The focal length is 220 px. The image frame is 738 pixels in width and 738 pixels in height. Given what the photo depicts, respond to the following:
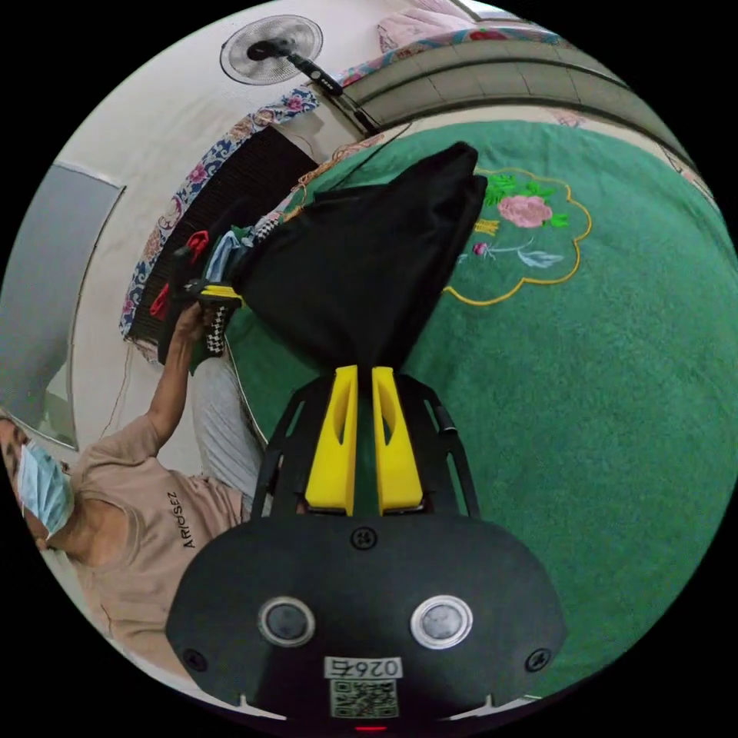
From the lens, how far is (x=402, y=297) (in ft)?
0.693

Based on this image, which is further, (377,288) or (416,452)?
(377,288)

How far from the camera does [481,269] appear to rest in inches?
7.64

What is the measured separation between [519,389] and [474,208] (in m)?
0.226

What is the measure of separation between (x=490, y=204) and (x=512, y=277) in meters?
0.129

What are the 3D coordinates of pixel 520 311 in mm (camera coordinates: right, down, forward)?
(135, -55, 162)

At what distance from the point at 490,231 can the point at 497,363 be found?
161 mm

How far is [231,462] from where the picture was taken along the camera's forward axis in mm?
411

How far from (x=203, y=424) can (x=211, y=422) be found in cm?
2.8

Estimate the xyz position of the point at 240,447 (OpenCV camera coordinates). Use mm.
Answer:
(-301, 174, 430)

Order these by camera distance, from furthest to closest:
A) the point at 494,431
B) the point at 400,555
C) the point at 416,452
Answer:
the point at 494,431
the point at 416,452
the point at 400,555

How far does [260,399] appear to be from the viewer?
1.107 ft

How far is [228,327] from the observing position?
0.611 m

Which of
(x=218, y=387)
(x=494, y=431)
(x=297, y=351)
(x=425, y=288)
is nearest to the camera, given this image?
(x=494, y=431)

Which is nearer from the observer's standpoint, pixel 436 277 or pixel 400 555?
pixel 400 555

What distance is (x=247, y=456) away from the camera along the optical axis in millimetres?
438

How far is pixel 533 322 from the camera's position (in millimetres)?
152

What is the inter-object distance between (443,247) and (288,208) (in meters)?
0.820

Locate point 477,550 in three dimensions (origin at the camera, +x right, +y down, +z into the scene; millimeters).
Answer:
(27, 44, 38)

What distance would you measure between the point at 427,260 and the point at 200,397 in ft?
1.786

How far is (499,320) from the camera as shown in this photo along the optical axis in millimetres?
172

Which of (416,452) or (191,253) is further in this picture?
(191,253)

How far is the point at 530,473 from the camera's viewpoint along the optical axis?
0.415ft
